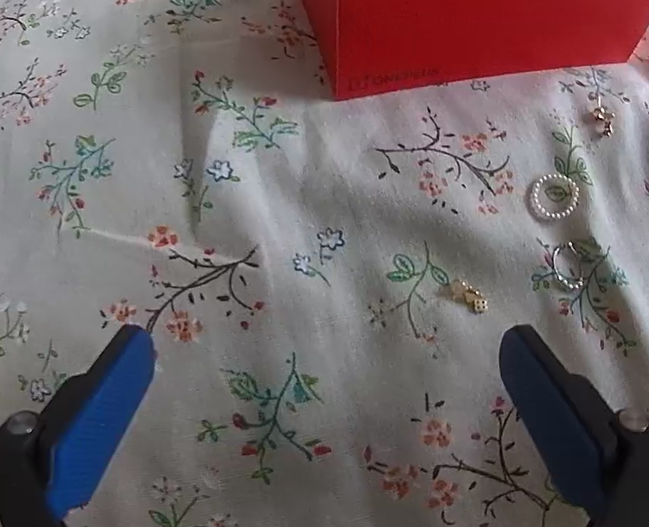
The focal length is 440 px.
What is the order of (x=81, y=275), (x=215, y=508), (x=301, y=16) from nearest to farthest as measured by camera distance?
1. (x=215, y=508)
2. (x=81, y=275)
3. (x=301, y=16)

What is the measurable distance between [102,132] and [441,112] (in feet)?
0.485

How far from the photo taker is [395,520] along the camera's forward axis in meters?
0.121

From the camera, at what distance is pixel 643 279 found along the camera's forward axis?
0.486 ft

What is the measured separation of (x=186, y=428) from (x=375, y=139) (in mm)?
128

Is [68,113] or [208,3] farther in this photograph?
[208,3]

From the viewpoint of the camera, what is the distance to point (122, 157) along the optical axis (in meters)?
0.164

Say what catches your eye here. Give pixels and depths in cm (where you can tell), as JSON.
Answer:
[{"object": "gold earring", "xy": [602, 117], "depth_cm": 17.0}, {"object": "red box", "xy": [492, 29], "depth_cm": 15.2}, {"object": "pearl ring", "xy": [553, 196]}, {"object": "silver hoop", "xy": [567, 264]}, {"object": "gold charm", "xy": [467, 296], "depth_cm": 14.8}]

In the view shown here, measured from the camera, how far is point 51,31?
197 mm

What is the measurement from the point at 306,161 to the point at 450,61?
77 mm

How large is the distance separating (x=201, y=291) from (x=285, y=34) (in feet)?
0.415

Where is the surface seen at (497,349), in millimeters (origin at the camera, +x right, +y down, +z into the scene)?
(59, 31, 142)

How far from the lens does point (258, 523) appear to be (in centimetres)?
12.2

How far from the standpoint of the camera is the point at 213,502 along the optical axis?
0.408ft

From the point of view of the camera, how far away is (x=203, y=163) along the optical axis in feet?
0.524

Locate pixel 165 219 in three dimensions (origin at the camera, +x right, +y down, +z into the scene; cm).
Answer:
(-5.9, -1.5, 15.5)

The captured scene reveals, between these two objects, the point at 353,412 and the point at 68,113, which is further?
the point at 68,113

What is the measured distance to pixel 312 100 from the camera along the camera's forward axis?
0.577ft
